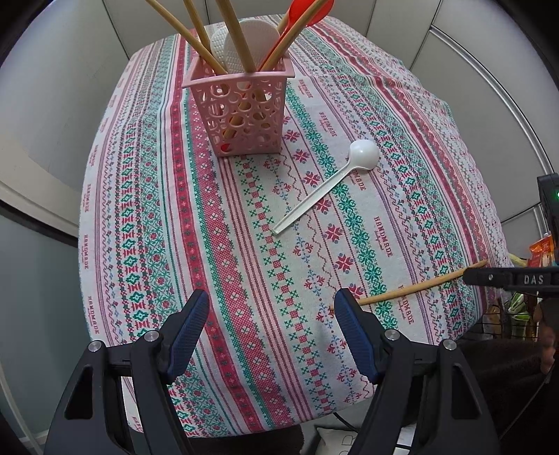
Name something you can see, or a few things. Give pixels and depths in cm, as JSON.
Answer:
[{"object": "patterned tablecloth", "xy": [147, 216], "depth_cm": 19.1}]

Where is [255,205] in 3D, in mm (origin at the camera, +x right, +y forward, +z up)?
(-16, 195, 28)

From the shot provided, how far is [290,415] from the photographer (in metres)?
0.144

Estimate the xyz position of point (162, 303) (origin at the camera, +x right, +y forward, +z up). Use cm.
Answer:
(-10.0, 16.9, -6.1)

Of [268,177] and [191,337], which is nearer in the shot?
[191,337]

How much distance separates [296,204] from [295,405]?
18.6 cm

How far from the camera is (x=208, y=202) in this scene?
0.195 meters

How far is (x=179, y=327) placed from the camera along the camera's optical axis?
80mm

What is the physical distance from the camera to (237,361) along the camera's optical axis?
0.516 ft

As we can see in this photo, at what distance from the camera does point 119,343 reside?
15.3 centimetres

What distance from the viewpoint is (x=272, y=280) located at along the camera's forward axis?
17.8 centimetres

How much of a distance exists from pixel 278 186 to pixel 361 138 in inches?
4.81

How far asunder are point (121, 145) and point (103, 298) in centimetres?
19.4

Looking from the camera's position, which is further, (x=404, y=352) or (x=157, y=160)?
(x=157, y=160)

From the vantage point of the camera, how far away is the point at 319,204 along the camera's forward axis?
7.75 inches

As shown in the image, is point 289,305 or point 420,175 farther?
point 420,175

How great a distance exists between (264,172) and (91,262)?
0.217 meters

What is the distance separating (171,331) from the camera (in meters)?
0.077
